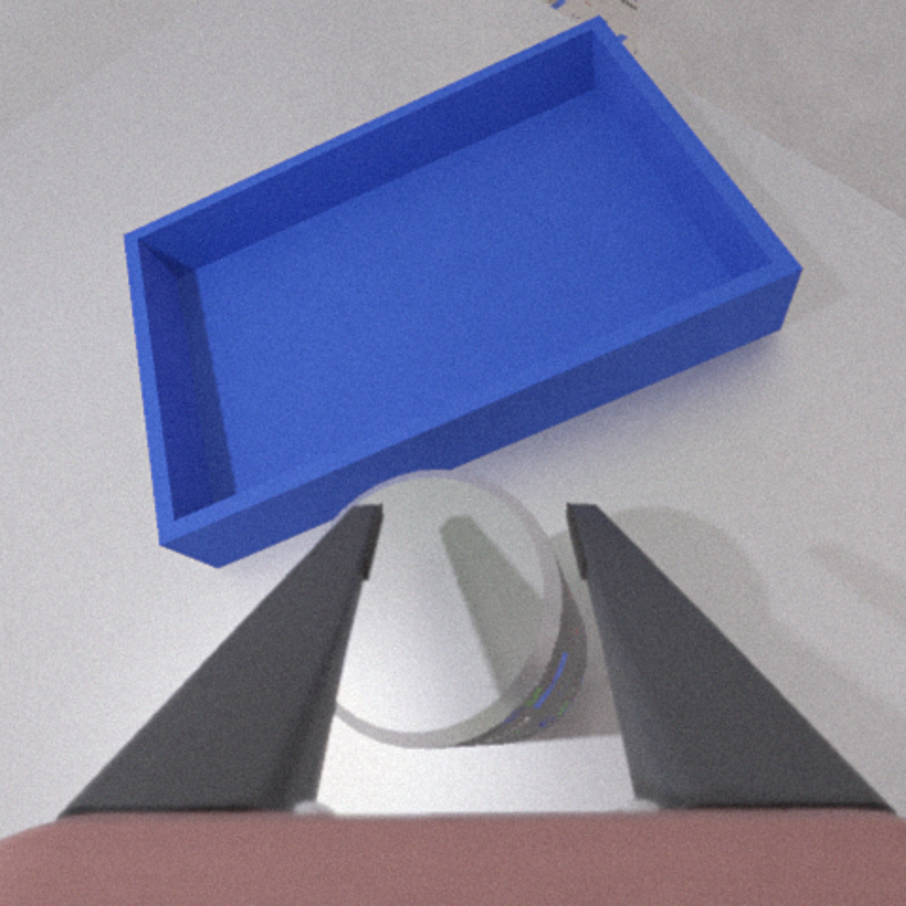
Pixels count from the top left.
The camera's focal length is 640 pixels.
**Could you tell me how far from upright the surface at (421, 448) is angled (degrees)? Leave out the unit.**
0

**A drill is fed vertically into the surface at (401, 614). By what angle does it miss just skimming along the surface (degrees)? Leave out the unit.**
90

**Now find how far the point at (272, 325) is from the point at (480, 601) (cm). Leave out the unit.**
25

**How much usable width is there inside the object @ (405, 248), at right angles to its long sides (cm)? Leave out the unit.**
18

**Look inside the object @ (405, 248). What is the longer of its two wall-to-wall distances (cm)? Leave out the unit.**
27

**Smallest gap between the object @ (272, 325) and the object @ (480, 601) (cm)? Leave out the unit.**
5

